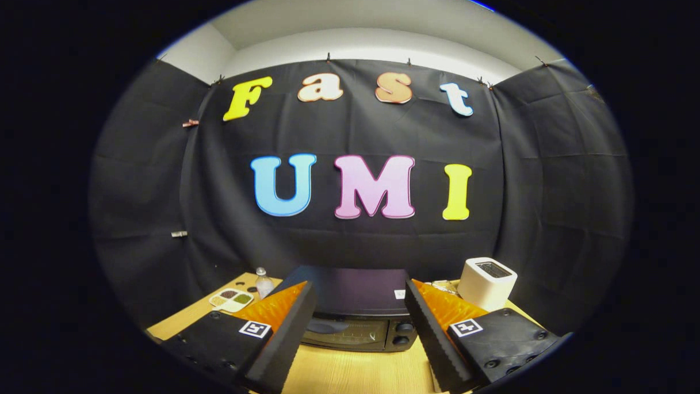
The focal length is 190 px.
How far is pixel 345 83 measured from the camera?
82.2cm

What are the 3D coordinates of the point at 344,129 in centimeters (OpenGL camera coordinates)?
(-2.9, 35.7, -82.2)

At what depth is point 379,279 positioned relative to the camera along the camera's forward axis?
427 mm

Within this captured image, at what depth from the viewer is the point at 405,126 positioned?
82.7cm

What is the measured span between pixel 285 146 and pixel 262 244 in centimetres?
53.8

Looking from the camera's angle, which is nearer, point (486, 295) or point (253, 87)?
point (486, 295)

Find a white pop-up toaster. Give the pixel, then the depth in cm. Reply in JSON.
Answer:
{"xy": [486, 281], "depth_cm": 39.0}

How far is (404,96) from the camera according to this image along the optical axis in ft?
2.713

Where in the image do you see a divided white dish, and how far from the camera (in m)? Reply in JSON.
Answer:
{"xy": [232, 300], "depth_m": 0.493}

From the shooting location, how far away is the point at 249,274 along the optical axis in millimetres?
765

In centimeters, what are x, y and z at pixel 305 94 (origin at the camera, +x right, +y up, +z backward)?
(-23.8, 61.0, -82.2)

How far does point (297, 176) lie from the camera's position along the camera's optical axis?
0.822 m

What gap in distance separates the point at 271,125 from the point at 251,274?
0.851m

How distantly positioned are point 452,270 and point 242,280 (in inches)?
41.13

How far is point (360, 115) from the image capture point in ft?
2.693

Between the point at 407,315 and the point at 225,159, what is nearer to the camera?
the point at 407,315

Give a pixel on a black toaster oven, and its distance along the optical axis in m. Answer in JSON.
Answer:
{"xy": [354, 302], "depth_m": 0.320}

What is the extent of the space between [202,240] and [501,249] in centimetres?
171.8

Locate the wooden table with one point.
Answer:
(354, 374)

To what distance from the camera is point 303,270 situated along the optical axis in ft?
1.613

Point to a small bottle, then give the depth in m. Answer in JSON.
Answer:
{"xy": [263, 282], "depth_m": 0.486}

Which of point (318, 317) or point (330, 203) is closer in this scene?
point (318, 317)
